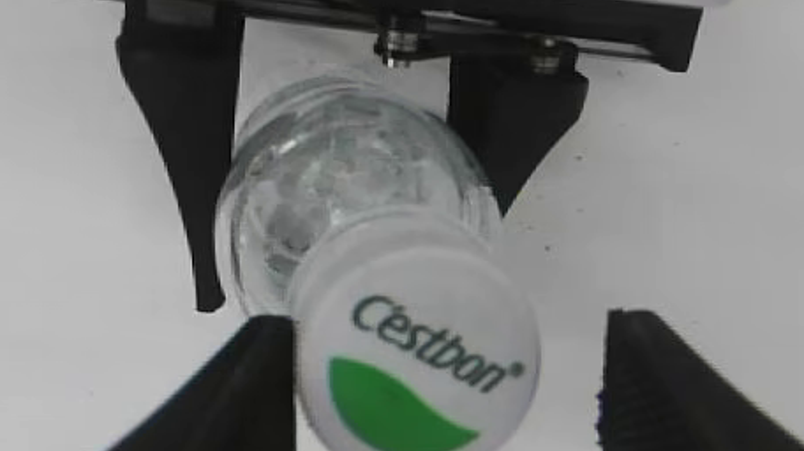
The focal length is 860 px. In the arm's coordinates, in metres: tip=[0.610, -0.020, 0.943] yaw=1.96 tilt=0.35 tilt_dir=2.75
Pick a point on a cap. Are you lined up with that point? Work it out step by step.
Cap: at (420, 365)
Where the gripper would land: (456, 381)
Offset right in the picture ≈ -0.009 m
Offset up in the picture ≈ 0.011 m
Picture right, in the arm's axes = (cos(yaw), sin(yaw)) = (cos(1.96), sin(1.96)) = (-0.379, 0.925)
Picture up, in the arm's axes = (-sin(yaw), cos(yaw)) = (-0.925, -0.379)
Move = offset right × picture right + offset up × picture up = -0.009 × (-0.379, 0.925) + 0.011 × (-0.925, -0.379) = (-0.007, -0.012) m
Goal = tip + move = (0.610, -0.020) + (-0.007, -0.012) = (0.603, -0.032) m
Length of the move = √((-0.007)² + (-0.012)²) = 0.014 m
Lined up (within 0.02 m)? 0.014 < 0.02, so yes
